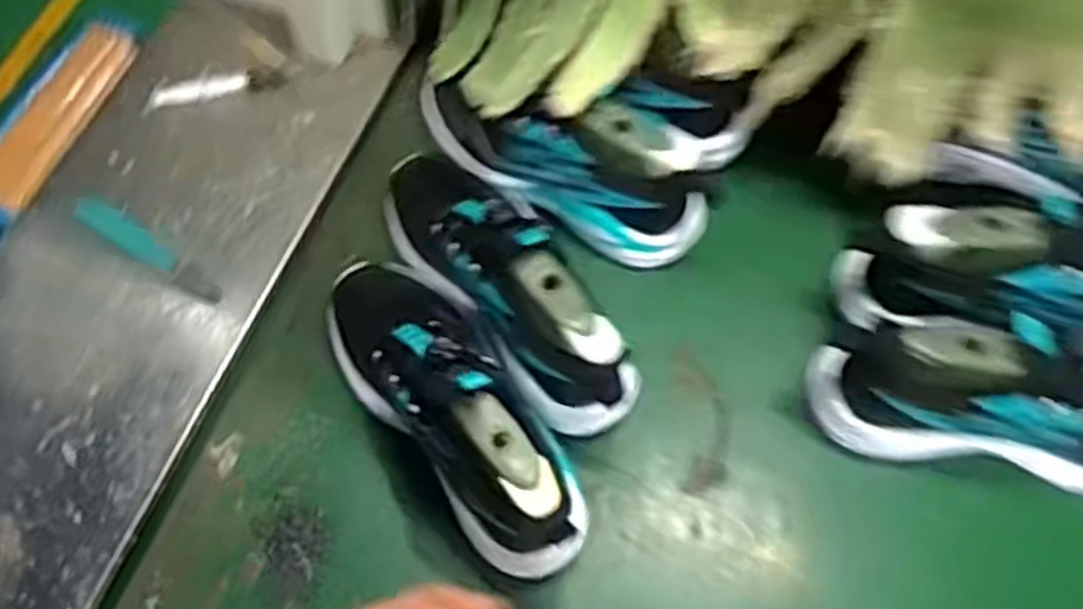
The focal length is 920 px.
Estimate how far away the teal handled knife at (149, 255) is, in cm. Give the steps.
Edges: (78, 199), (219, 300)
Physical span across the view ≈ 14.3 cm
Apparent span = √((219 − 78)² + (300 − 199)²) = 173 px
Depth = focal length × physical span ÷ apparent span = 920 × 14.3 ÷ 173 = 76.0 cm
